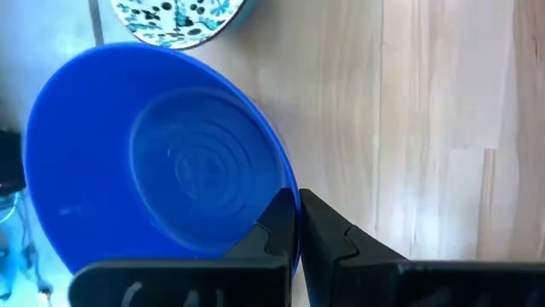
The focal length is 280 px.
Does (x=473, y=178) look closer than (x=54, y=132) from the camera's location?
No

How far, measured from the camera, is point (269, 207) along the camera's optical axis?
0.087 m

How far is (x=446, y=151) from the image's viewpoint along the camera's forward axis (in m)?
0.307

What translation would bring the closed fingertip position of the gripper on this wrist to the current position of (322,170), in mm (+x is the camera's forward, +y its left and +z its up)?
(258, -53, 0)

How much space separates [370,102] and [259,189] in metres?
0.234

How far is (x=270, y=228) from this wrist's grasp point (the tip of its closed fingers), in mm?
40

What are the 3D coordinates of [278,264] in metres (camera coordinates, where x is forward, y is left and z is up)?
(0.035, -0.001, -0.014)

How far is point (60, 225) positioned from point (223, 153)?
0.085 m

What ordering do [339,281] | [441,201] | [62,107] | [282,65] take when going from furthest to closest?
[282,65] > [441,201] > [62,107] > [339,281]

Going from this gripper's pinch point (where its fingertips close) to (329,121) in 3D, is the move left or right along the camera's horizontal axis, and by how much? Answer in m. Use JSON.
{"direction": "right", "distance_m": 0.059}

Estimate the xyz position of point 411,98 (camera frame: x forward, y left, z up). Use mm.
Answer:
(310, -155, 65)

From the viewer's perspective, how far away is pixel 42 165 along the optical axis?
127 millimetres

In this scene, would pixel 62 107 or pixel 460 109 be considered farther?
pixel 460 109

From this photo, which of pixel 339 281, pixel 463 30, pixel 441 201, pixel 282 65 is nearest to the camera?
pixel 339 281

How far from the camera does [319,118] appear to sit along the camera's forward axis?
0.355 metres

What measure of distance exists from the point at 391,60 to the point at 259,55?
0.165 metres

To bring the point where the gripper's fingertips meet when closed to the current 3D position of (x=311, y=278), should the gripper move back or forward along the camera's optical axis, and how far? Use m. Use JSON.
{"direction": "back", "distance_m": 0.028}

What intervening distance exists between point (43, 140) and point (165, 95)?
58mm

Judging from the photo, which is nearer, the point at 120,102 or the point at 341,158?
the point at 120,102

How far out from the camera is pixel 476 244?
313 mm

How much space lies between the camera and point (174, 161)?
0.154m

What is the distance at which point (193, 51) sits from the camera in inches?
15.91

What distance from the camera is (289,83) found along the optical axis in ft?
1.184

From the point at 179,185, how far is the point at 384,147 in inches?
10.12

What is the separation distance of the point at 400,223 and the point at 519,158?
140 millimetres

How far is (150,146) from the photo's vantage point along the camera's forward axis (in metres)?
0.153

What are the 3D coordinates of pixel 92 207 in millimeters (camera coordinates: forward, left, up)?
(143, 96, -27)
